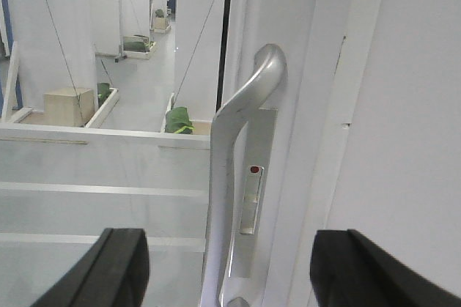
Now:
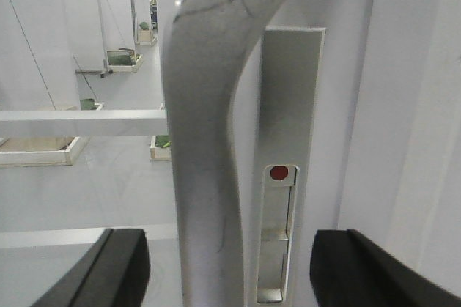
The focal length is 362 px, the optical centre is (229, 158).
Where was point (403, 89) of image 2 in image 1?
[313, 136]
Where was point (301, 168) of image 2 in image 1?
[265, 168]
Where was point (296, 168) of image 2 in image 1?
[262, 168]
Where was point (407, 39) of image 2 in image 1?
[314, 115]
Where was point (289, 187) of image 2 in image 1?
[259, 176]
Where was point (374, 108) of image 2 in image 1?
[300, 143]
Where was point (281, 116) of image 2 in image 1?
[256, 143]
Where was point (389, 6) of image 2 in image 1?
[306, 101]
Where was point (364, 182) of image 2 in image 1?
[295, 178]
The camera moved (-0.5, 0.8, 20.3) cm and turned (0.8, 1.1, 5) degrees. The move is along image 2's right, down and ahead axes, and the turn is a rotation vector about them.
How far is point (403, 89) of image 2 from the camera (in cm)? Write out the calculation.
In image 1: (313, 136)
Lens distortion: small
Corrected for the turn = (313, 136) rotated by (-0.8, -1.1, -5) degrees = (304, 134)
Shift in x = 304 - 403 = -99 px
Pixels from centre = 304 - 229 = 75 px
Depth = (focal length * move right - pixels from centre * move ahead) / shift = (362 * (-0.5) - 75 * 20.3) / (-99) = (-181 - 1522.5) / (-99) = -1703.5 / (-99) = 17.2 cm
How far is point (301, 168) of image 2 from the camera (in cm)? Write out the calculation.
In image 1: (265, 168)
Lens distortion: small
Corrected for the turn = (265, 168) rotated by (-0.8, -1.1, -5) degrees = (259, 170)
Shift in x = 259 - 301 = -42 px
Pixels from centre = 259 - 229 = 30 px
Depth = (focal length * move right - pixels from centre * move ahead) / shift = (362 * (-0.5) - 30 * 20.3) / (-42) = (-181 - 609) / (-42) = -790 / (-42) = 18.8 cm
